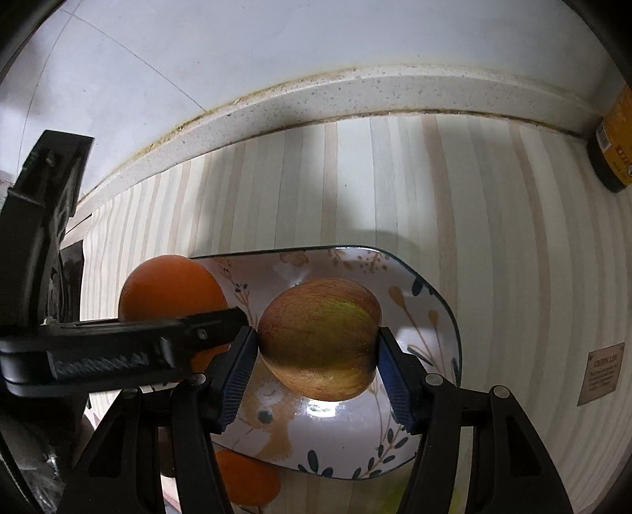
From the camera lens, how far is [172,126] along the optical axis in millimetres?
197

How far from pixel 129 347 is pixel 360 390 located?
0.332 feet

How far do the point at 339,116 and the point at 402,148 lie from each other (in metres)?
0.065

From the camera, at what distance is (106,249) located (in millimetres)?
303

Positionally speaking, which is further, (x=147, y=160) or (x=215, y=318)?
(x=147, y=160)

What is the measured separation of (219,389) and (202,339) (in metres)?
0.039

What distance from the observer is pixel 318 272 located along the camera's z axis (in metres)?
0.153

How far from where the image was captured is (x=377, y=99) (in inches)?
6.26

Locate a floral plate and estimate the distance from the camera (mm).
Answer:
(431, 316), 124 mm

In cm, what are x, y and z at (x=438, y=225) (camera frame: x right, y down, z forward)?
(8.5, -3.0, 15.0)

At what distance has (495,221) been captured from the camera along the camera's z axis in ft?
0.445

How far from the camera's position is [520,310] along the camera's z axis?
122mm

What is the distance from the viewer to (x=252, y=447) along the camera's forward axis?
0.486 ft

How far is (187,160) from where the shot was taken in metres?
0.247

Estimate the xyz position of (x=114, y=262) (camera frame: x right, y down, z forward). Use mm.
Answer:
(-308, -11, 284)

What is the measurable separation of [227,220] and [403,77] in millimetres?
192

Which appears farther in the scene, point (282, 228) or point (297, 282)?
point (282, 228)

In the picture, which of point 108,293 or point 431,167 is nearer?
point 431,167
